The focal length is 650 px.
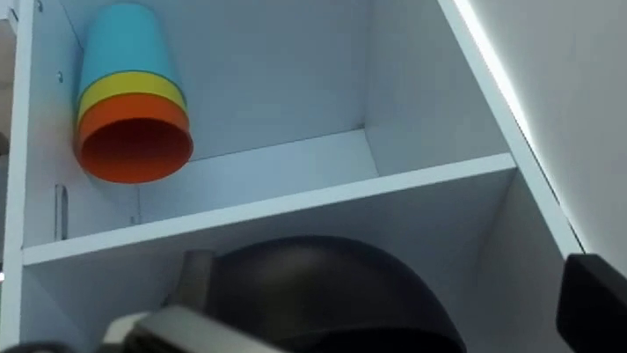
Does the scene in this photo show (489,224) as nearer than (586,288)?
No

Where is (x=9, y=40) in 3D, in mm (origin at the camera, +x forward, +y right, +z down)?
(376, -182, -81)

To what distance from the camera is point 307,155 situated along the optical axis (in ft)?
2.146

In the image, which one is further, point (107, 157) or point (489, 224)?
point (107, 157)

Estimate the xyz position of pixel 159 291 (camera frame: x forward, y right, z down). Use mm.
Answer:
(338, -82, 61)

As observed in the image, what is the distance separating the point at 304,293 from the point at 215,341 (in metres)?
0.178

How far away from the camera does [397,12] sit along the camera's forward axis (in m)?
0.482

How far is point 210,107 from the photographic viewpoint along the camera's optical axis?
23.30 inches

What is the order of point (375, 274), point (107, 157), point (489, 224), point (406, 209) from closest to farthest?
point (375, 274) < point (406, 209) < point (489, 224) < point (107, 157)

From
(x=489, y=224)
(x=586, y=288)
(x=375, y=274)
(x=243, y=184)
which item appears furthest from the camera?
(x=243, y=184)

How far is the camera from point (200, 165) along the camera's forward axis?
64.8 centimetres

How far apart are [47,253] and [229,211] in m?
0.087

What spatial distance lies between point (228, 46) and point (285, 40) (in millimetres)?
49

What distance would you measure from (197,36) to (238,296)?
29.4 cm

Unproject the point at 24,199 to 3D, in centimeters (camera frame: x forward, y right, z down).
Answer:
(30.9, -14.3, 1.1)

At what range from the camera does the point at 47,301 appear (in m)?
0.312

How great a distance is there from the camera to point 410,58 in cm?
47.4

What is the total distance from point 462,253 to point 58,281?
22.4 centimetres

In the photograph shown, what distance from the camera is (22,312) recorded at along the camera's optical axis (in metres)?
0.278

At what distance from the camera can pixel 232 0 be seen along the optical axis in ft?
1.629

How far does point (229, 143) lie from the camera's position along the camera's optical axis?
0.640 m

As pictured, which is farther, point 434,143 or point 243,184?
point 243,184

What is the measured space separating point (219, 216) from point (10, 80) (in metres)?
0.195
